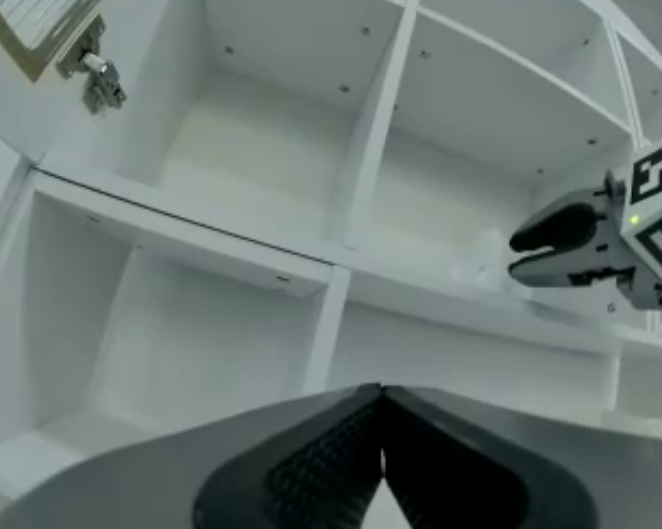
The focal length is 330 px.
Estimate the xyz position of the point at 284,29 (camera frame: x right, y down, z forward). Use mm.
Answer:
(-78, -336, 406)

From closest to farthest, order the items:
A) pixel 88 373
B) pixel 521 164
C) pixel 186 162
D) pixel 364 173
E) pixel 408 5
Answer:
pixel 364 173 → pixel 408 5 → pixel 88 373 → pixel 186 162 → pixel 521 164

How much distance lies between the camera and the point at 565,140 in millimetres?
438

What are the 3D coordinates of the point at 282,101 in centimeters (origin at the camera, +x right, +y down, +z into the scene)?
(-9.2, -28.2, 53.2)

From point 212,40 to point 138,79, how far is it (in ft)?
0.661

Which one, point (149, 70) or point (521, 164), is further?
point (521, 164)

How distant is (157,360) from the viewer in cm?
44.3

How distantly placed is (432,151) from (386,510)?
62.6 centimetres

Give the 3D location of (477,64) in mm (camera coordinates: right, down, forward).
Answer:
(193, -269, 362)

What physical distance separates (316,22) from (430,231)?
377mm

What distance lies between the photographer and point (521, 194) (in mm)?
594

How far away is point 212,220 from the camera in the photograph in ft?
0.809

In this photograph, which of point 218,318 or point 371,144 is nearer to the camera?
point 371,144

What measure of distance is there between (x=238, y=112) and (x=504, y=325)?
0.526 metres

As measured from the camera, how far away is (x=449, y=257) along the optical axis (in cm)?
54.8

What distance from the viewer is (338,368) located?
0.486 meters

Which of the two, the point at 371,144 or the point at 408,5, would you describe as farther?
the point at 408,5

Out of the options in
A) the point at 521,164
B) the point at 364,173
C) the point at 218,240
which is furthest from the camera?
the point at 521,164

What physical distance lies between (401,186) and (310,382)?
40.4 cm

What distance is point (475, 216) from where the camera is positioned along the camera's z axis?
0.568m

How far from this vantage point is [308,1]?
0.347 metres

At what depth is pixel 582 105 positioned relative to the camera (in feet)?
1.167

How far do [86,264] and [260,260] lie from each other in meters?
0.248
